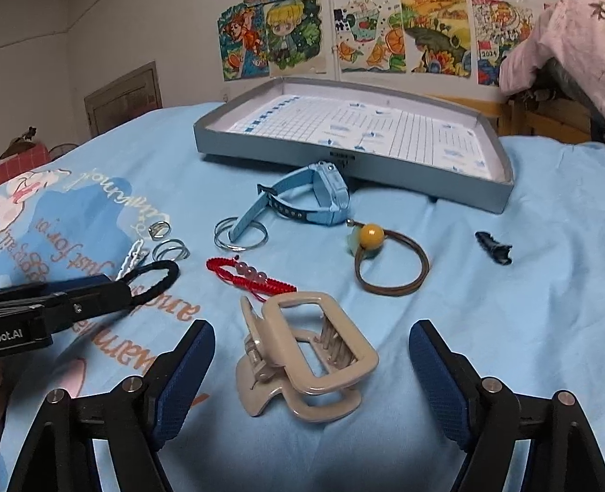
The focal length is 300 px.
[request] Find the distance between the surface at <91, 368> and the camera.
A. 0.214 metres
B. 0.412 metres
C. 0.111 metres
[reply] C. 0.111 metres
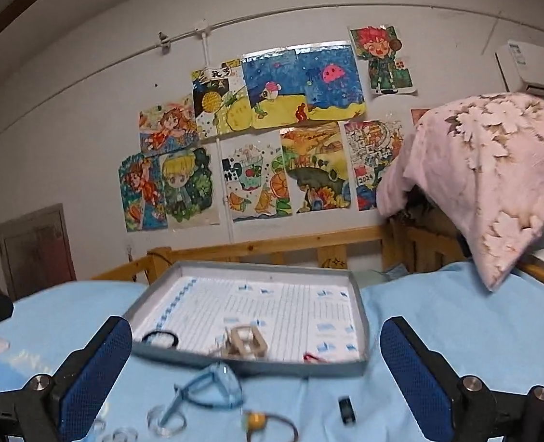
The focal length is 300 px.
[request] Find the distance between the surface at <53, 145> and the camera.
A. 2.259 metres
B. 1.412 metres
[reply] B. 1.412 metres
